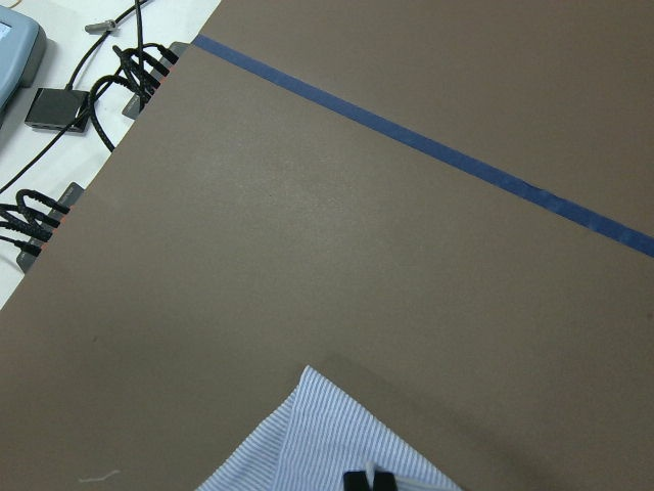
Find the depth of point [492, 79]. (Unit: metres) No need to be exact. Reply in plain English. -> About 0.30 m.
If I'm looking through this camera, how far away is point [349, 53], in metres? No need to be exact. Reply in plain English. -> 0.33 m, roughly.
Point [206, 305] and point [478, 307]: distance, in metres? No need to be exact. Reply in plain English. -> Around 0.16 m, point to point.
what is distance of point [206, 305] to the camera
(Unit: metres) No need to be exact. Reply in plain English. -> Close to 0.30 m.
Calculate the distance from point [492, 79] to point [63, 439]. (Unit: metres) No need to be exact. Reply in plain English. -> Roughly 0.35 m.
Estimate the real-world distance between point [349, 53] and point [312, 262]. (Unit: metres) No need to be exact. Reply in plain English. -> About 0.15 m, straight-line.
